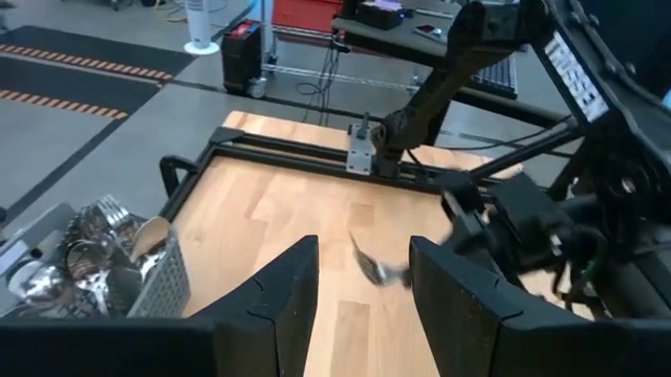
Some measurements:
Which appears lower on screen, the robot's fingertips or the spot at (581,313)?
The spot at (581,313) is lower in the photo.
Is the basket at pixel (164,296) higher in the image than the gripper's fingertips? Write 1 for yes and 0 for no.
0.
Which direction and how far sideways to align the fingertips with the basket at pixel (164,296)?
21.8 centimeters left, roughly.
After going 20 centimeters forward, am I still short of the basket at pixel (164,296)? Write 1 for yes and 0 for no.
1
